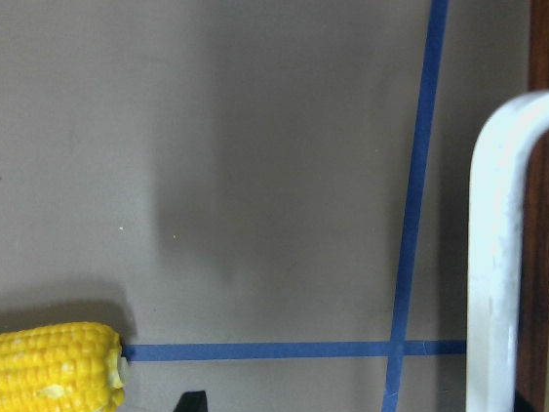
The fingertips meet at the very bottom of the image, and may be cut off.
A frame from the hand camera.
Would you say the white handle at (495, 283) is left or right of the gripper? Right.
